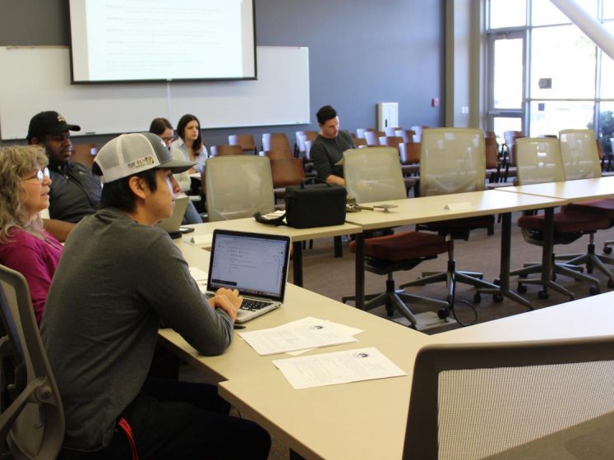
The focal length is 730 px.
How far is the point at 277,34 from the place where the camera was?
10.5m

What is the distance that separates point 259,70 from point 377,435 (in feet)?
30.0

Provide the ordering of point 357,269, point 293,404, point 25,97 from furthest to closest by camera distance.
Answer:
point 25,97 > point 357,269 > point 293,404

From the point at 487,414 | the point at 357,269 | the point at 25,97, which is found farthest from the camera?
the point at 25,97

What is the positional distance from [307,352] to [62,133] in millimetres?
1914

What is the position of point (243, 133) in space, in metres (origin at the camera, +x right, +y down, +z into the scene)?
(-0.89, -1.36, 10.28)

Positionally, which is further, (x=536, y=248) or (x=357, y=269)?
(x=536, y=248)

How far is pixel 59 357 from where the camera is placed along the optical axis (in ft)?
5.77

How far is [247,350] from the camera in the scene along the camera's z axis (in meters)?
2.04

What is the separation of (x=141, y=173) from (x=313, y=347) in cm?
67

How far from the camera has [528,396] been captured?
1.02m

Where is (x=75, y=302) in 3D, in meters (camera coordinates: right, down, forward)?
(-0.56, 0.18, 1.75)

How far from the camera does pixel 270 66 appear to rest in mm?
10311

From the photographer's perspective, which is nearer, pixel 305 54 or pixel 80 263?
pixel 80 263

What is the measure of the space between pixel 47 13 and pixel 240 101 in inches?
107

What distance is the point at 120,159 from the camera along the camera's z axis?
187 cm

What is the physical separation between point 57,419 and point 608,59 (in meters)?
10.7

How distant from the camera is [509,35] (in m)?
12.0

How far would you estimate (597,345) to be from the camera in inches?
38.3

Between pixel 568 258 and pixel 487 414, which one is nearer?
pixel 487 414

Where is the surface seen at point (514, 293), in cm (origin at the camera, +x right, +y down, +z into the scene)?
(139, 43, 498)

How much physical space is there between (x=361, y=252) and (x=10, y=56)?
615 centimetres

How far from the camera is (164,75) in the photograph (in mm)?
9306
